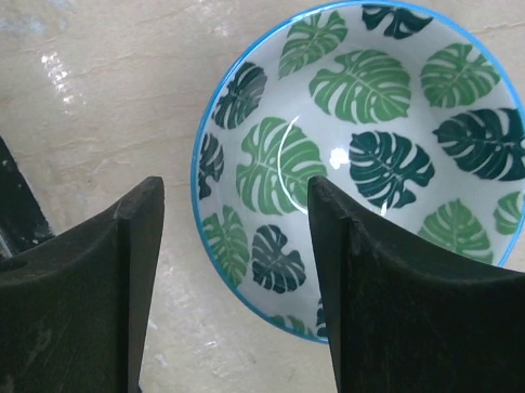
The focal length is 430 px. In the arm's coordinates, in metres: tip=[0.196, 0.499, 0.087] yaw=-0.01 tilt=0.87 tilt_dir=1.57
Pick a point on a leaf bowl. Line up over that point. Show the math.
Leaf bowl: pixel (373, 95)
Spot straight below the gripper: (235, 177)
Gap right in the picture ≈ 0.061 m
Gap up in the picture ≈ 0.034 m
Picture right, in the arm's axes = (cos(yaw), sin(yaw)) = (cos(-0.01), sin(-0.01)) = (1.000, -0.010)
Picture up, in the arm's axes = (-sin(yaw), cos(yaw)) = (0.010, 1.000)
Move = gap right * picture right + gap up * picture up = 0.061 * (1.000, -0.010) + 0.034 * (0.010, 1.000) = (0.061, 0.033) m
Goal = tip + move = (0.196, 0.499) + (0.061, 0.033) = (0.257, 0.532) m
Length of the move = sqrt(0.061^2 + 0.033^2) = 0.069 m
Already lined up (within 0.02 m)? 0.069 >= 0.02, so no
